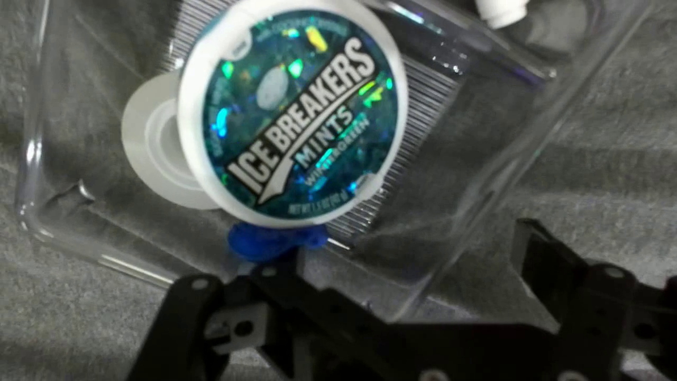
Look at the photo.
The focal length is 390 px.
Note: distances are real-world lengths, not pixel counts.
how far point <588, 94> from point <503, 134>
Answer in a sentence.
Answer:
As the crow flies, point <588, 94> to point <503, 134> is 0.035 metres.
I need to know if point <422, 166> is closer than 0.3 metres to the camera. True or false?
Answer:
True.
depth from camera for point <467, 269>
Answer in a sentence.
Answer:
The camera sees point <467, 269> at a depth of 0.196 metres.
Depth reading at point <503, 134>? Answer in a sentence.
Answer:
The scene depth at point <503, 134> is 0.167 metres.
camera to point <514, 252> distance pls
Answer in a sentence.
Answer:
In this image, the depth of point <514, 252> is roughly 0.162 metres.
What's the z-distance of point <618, 159> from the camera? Answer in a sentence.
Answer:
In camera coordinates, point <618, 159> has a depth of 0.171 metres.
